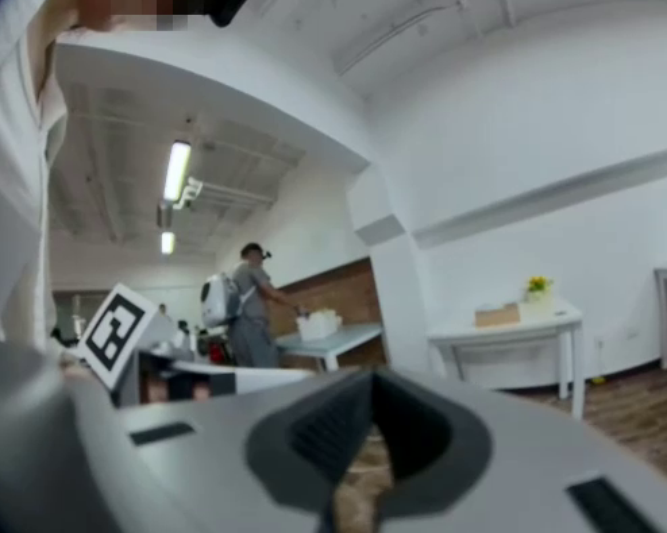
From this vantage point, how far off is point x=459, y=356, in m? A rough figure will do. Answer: Maybe 1.32 m.
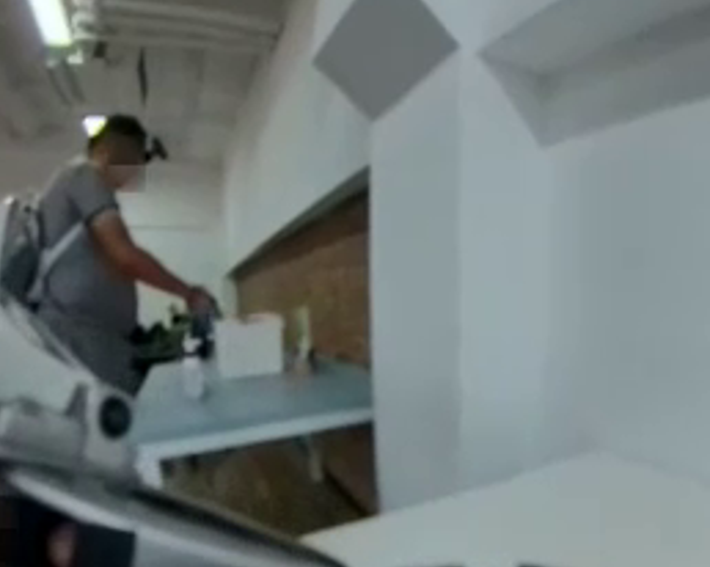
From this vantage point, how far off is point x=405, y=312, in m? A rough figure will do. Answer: Maybe 0.86 m.
